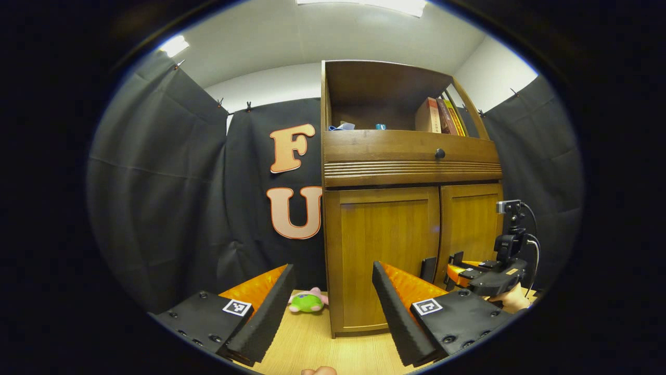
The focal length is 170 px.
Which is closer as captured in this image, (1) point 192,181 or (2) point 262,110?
(1) point 192,181

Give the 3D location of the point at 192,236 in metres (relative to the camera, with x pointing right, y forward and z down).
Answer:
(-0.635, 0.534, 0.240)

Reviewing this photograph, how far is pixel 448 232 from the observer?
34.3 centimetres

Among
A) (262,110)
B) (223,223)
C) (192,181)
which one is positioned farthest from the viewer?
(262,110)

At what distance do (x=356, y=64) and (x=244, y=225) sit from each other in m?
1.04

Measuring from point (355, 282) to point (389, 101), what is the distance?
90.0 cm

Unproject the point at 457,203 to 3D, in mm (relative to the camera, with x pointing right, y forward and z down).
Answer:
(329, 346, 42)

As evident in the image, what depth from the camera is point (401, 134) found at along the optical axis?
1.189 feet

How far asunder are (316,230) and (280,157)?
0.48 metres

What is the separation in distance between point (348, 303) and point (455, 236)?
35.1 centimetres

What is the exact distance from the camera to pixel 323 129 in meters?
0.39

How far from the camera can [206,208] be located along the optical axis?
65.7cm

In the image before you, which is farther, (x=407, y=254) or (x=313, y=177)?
(x=313, y=177)

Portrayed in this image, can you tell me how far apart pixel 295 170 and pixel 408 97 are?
0.73 m

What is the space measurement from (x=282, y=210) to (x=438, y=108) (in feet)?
3.03

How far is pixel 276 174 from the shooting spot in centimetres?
84.5

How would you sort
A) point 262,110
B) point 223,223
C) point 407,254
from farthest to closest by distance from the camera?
1. point 262,110
2. point 223,223
3. point 407,254

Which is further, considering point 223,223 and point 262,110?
point 262,110

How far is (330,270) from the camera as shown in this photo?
34.7 cm

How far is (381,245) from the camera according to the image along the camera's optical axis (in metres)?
0.35

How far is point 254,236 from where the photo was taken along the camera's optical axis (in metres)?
0.84

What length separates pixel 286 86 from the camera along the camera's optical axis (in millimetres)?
1168

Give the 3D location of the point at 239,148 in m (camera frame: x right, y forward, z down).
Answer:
(-0.563, 0.873, -0.284)
